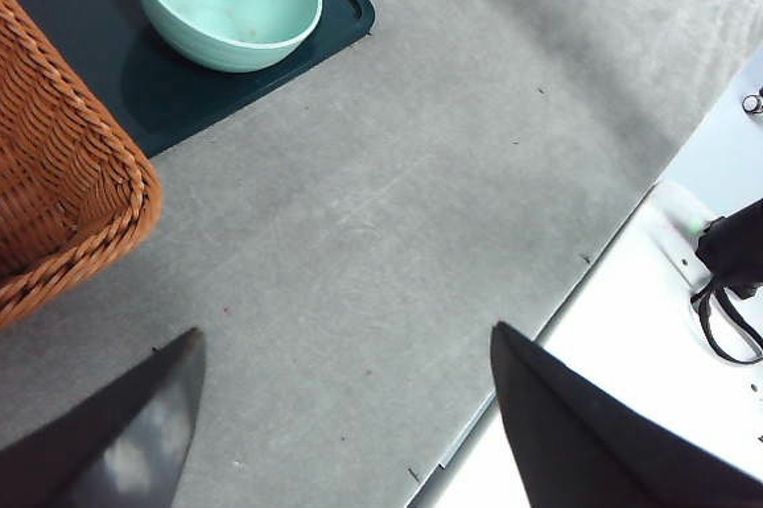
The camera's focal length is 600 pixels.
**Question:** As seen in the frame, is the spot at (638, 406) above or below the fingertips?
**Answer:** below

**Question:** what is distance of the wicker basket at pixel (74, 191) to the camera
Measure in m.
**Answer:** 0.32 m

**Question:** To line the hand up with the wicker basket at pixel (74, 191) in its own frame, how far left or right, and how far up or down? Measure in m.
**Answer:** left: 0.15 m, down: 0.04 m

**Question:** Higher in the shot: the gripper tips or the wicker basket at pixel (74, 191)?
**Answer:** the wicker basket at pixel (74, 191)

